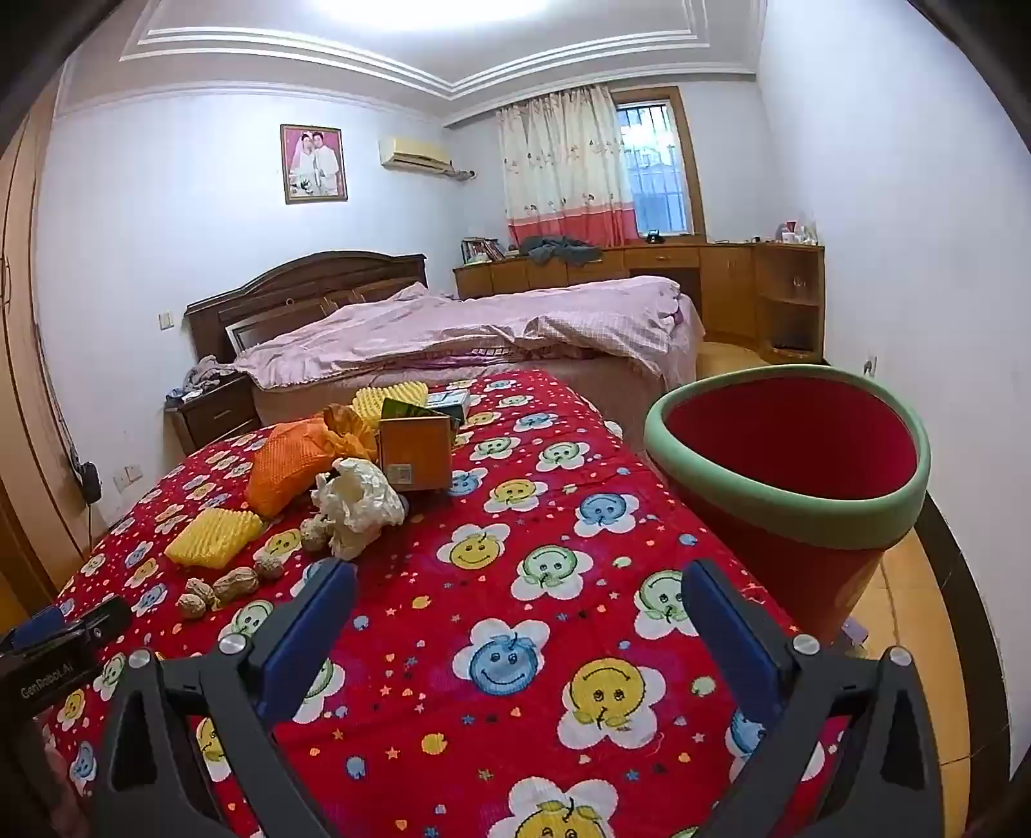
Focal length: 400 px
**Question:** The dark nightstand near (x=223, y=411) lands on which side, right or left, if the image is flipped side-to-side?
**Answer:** right

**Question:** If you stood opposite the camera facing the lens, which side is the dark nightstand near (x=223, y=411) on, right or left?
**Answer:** right

